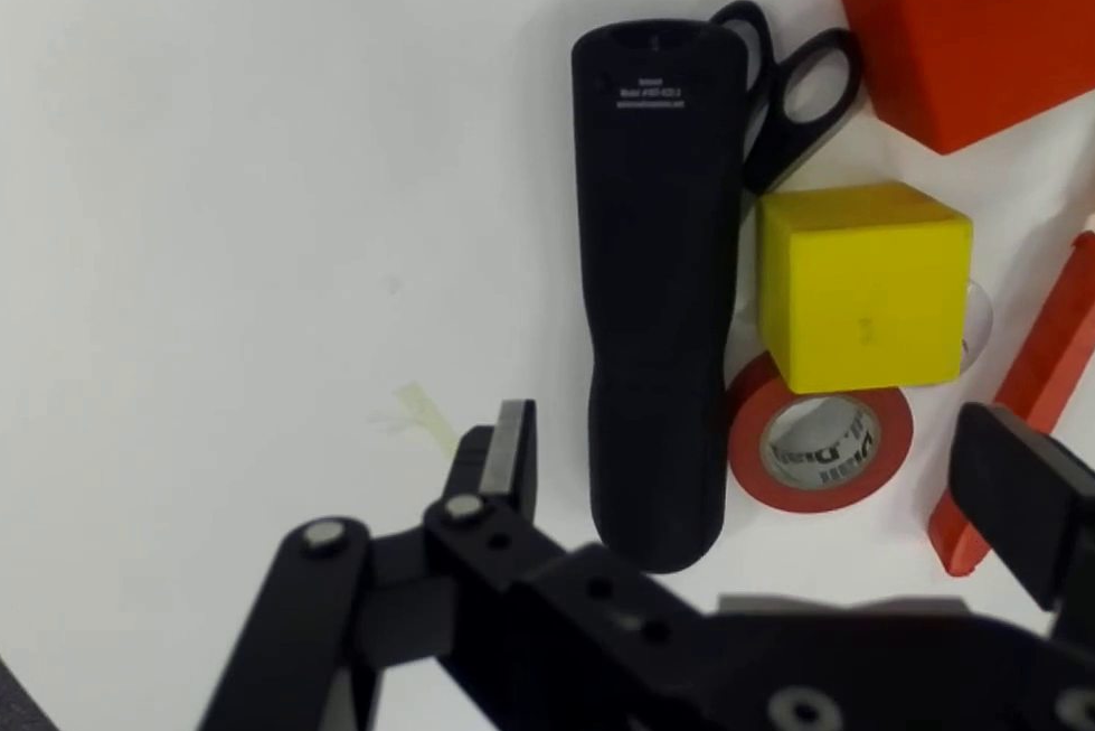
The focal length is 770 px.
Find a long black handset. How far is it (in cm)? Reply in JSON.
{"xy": [658, 290], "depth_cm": 23.8}
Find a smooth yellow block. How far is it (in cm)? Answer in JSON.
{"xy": [866, 296], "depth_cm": 21.2}
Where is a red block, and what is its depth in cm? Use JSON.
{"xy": [988, 34], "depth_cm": 18.5}
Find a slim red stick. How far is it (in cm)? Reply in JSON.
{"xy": [1055, 345], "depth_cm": 26.2}
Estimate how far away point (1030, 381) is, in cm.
27.0
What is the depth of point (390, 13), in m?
0.23
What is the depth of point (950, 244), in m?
0.21
